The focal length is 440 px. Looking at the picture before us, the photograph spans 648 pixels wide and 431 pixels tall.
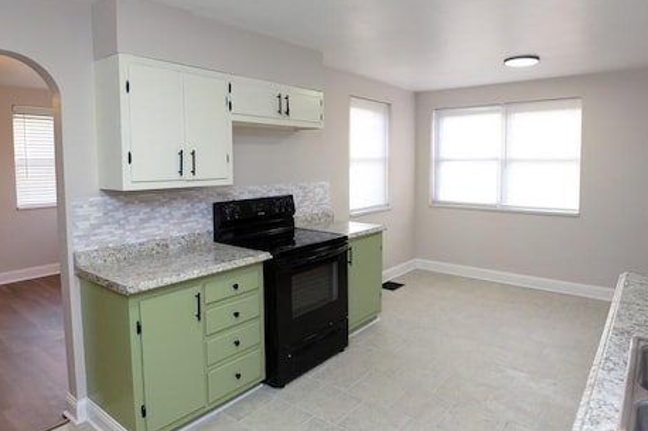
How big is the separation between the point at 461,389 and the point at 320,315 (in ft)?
3.54

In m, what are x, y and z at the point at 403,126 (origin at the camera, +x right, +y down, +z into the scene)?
(1.06, -1.18, 5.65)

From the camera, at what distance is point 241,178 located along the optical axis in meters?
3.53

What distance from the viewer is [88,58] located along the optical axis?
2.58m

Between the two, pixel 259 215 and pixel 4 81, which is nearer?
pixel 259 215

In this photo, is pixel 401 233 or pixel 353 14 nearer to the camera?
pixel 353 14

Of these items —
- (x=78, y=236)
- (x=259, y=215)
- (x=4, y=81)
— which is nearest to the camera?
(x=78, y=236)

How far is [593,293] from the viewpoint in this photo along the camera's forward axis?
4.78 m

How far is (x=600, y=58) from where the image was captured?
3854mm

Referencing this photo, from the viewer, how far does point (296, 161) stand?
158 inches

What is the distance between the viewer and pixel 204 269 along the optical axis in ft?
8.14

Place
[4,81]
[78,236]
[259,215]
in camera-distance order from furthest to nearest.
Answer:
[4,81] > [259,215] > [78,236]

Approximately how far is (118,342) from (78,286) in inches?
19.7

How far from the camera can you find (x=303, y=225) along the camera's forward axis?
4037 mm

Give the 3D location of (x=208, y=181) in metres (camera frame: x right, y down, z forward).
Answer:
(-0.76, -0.23, 2.90)

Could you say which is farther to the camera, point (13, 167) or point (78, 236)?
point (13, 167)

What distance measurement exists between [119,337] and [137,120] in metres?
1.18

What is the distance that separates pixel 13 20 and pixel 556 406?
12.5 feet

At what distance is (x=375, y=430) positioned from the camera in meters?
2.54

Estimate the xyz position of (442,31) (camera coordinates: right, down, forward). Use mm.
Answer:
(854, -1329, 3060)

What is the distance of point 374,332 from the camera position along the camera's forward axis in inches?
153

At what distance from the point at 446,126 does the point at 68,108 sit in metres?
4.50

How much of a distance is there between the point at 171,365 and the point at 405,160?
4132 millimetres
